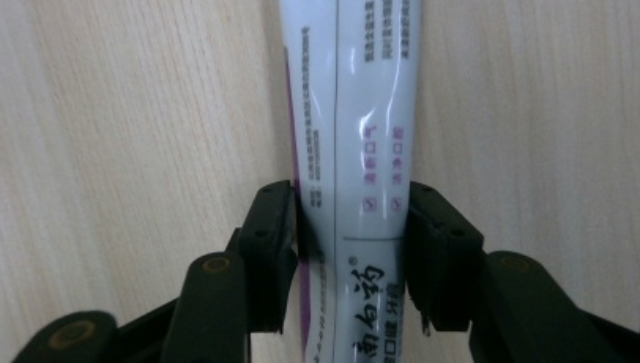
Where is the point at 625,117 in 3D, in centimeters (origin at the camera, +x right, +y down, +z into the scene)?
(9.5, -2.0, 10.7)

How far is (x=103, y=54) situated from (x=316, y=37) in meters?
0.070

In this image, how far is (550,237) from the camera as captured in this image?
0.111 metres

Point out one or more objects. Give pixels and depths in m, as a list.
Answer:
- toothpaste tube (353, 152): 0.075 m

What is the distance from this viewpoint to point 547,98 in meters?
0.107

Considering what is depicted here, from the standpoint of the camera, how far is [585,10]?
104 mm

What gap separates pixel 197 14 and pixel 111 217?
0.067 m

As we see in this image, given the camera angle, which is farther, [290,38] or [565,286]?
[565,286]

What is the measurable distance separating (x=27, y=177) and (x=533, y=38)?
0.161m

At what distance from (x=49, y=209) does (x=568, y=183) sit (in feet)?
0.537

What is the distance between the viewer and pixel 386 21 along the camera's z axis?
7.0 centimetres

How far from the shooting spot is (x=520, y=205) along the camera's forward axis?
0.110 m

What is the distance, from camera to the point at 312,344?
8.8 centimetres

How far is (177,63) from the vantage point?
102mm

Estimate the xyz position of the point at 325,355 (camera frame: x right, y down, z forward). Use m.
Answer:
(0.001, 0.044, 0.086)

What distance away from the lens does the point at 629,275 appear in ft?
0.370

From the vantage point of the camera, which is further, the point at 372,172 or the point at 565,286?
the point at 565,286
